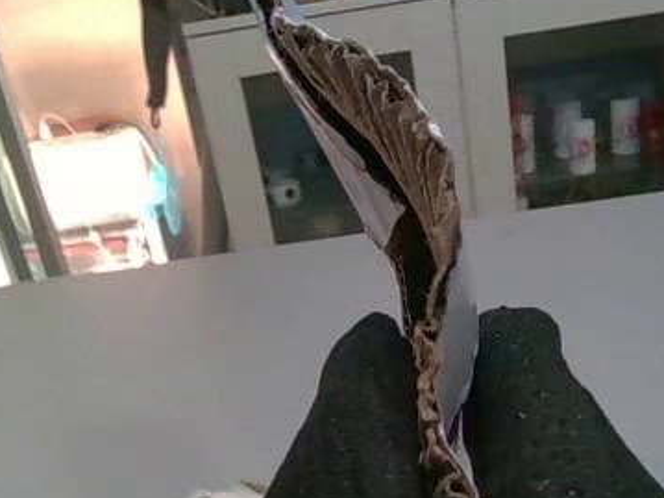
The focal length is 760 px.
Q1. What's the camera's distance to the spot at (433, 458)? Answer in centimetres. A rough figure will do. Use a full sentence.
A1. The z-distance from the camera to the spot at (433, 458) is 7 cm.

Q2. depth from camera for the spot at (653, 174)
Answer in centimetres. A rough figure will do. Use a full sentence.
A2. Relative to the camera, the spot at (653, 174) sits at a depth of 100 cm.

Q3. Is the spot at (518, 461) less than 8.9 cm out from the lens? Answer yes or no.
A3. Yes.

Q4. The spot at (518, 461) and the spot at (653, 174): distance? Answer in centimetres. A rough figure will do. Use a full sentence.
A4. The segment joining the spot at (518, 461) and the spot at (653, 174) has a length of 104 cm.

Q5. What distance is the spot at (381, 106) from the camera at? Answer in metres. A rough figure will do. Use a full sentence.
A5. The spot at (381, 106) appears at a camera distance of 0.09 m.

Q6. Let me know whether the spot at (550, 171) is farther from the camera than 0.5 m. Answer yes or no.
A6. Yes.

